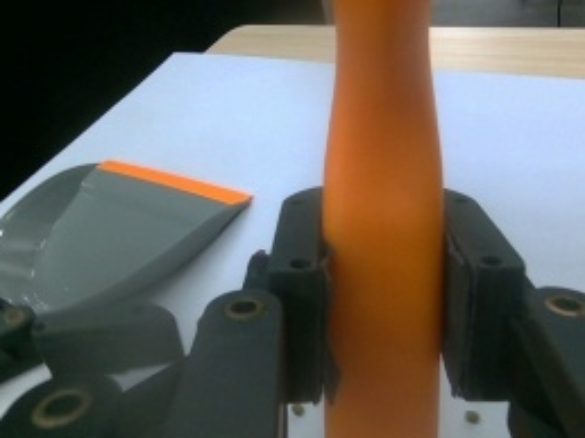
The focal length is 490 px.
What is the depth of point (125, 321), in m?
0.141
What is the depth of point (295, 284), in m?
0.076
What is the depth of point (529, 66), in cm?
39.4
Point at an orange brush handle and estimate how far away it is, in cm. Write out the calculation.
Position in the image: (382, 162)
Opposite edges: (325, 199), (441, 199)
Size in pixels = 441 - 325 = 116 px
Actual size ~ 2.0 cm
Depth = focal length * actual size / size in pixels = 490 * 2.0 / 116 = 8.4 cm
